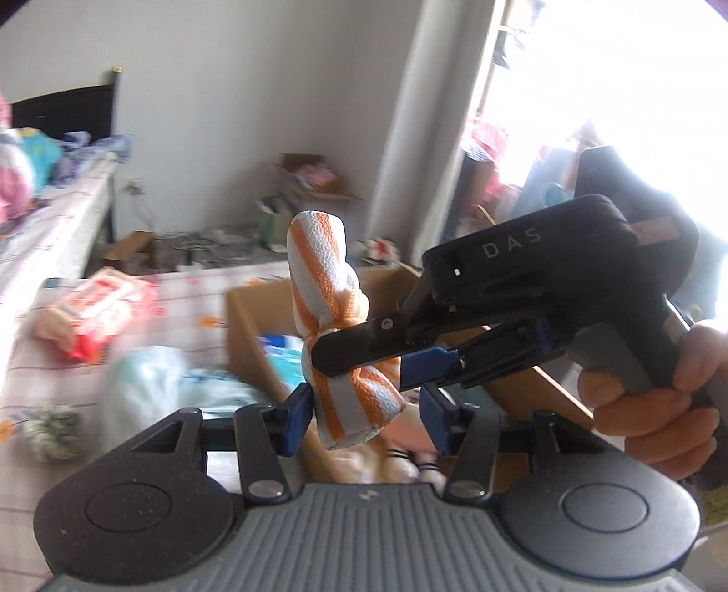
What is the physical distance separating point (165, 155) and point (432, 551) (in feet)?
6.65

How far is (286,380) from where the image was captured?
0.37 m

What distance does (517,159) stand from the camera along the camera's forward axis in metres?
2.28

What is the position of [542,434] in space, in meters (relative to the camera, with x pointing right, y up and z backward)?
(0.047, -0.034, -0.078)

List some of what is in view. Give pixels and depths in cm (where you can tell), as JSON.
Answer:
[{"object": "knotted striped towel", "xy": [339, 319]}, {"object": "cardboard box", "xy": [246, 319], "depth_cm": 32.3}]

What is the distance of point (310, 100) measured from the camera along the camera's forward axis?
173.2cm

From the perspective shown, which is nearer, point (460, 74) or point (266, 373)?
point (266, 373)

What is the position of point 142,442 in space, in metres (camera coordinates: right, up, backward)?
(-0.060, -0.035, -0.069)

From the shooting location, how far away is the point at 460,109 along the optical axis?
4.704ft

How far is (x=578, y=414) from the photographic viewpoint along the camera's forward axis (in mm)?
322

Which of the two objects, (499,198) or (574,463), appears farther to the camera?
(499,198)

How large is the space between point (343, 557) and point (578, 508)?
1.74 inches

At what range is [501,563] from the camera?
40mm

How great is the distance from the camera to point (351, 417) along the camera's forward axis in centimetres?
13.9

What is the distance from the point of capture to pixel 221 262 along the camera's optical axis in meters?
1.57

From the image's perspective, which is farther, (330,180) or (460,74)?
(330,180)

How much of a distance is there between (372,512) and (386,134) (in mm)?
1703

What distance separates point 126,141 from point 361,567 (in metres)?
1.89
